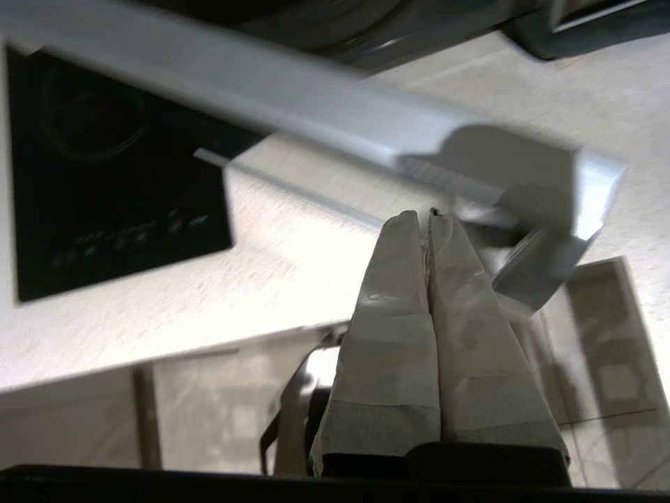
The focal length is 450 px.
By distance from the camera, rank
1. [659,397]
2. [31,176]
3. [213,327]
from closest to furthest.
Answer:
[659,397] < [213,327] < [31,176]

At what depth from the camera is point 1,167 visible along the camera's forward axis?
661 millimetres

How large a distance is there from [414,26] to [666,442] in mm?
443

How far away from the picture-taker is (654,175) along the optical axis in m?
0.384

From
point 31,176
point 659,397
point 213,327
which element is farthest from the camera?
point 31,176

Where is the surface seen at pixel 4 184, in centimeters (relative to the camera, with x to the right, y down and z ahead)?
(-45.0, -9.1, 65.3)

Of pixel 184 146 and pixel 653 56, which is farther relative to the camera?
pixel 184 146

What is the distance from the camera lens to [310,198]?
0.494 m

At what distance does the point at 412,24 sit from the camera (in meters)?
0.426

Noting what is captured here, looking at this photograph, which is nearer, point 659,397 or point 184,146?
point 659,397

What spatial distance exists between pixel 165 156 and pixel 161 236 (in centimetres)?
9.8

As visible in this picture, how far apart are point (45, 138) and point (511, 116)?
59.7 centimetres

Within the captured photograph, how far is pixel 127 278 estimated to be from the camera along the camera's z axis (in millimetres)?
558

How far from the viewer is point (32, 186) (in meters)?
0.630

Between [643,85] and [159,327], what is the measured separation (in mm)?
566

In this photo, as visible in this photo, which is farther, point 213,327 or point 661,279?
point 213,327

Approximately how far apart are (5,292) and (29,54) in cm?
33.0

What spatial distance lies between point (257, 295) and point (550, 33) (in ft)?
1.305

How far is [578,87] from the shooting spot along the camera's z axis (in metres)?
0.415

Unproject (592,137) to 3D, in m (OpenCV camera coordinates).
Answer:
(0.245, -0.109, 0.405)

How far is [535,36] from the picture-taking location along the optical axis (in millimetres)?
418

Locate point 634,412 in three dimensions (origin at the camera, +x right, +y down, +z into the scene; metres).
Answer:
(0.267, 0.144, 0.374)

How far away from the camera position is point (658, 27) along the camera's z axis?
1.285 feet
